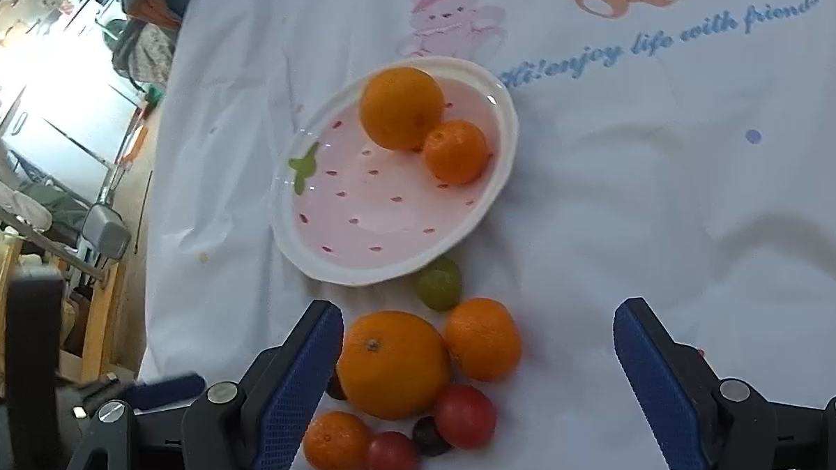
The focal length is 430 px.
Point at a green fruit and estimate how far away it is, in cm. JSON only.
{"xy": [438, 284], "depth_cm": 24.5}
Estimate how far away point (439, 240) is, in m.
0.265
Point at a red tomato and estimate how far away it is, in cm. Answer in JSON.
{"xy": [461, 413], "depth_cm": 19.5}
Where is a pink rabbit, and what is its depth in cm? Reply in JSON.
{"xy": [450, 23], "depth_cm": 37.7}
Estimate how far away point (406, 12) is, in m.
0.411
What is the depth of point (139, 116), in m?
2.027
